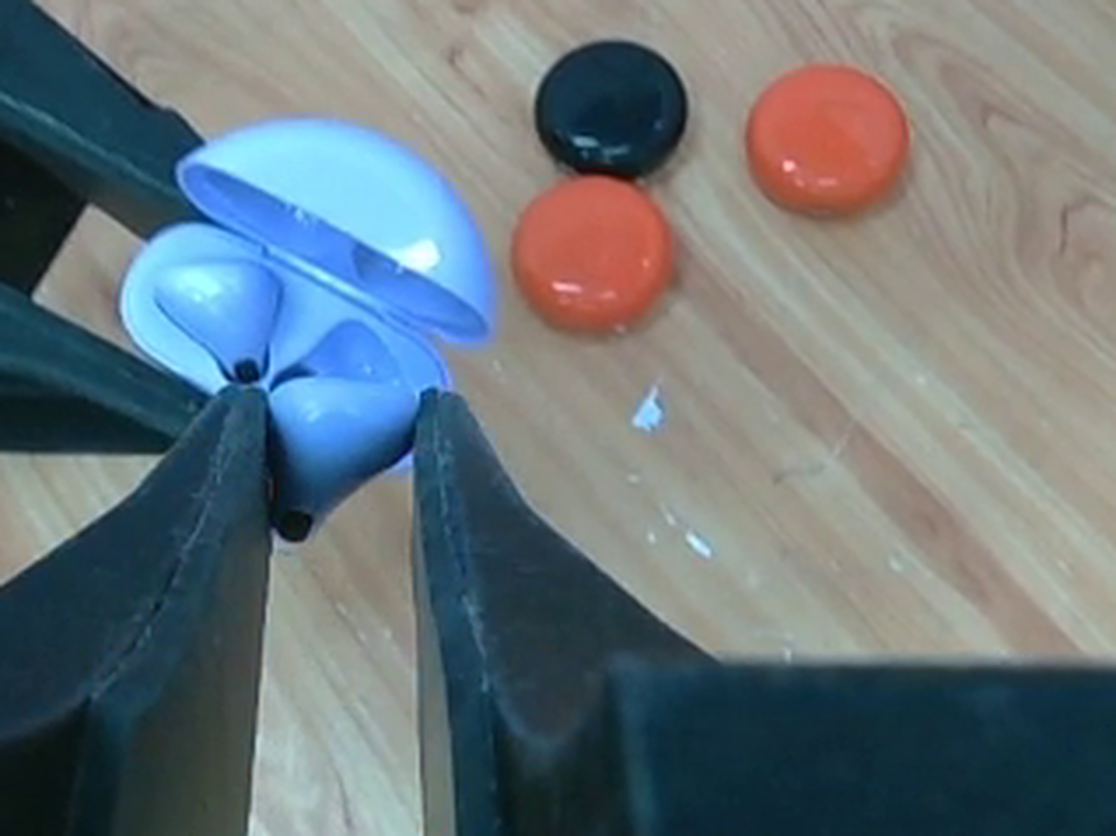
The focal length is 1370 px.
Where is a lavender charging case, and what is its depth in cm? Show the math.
Position in the image: (337, 260)
Opposite edges: (200, 386), (452, 190)
Apparent span = √((452 - 200)² + (386 - 190)²) = 319 px
Physical span ≈ 4.3 cm
Distance = focal length × physical span / apparent span = 1370 × 4.3 / 319 = 18.5 cm
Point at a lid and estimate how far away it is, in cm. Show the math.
Position in the image: (323, 190)
Opposite edges: (216, 140), (491, 278)
Apparent span = √((491 - 216)² + (278 - 140)²) = 308 px
Physical span ≈ 4.0 cm
Distance = focal length × physical span / apparent span = 1370 × 4.0 / 308 = 17.8 cm
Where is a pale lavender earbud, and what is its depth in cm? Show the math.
Position in the image: (222, 302)
Opposite edges: (187, 262), (269, 344)
Apparent span = √((269 - 187)² + (344 - 262)²) = 116 px
Physical span ≈ 1.6 cm
Distance = focal length × physical span / apparent span = 1370 × 1.6 / 116 = 18.9 cm
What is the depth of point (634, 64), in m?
0.439
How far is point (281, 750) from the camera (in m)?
0.382
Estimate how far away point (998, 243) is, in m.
0.416
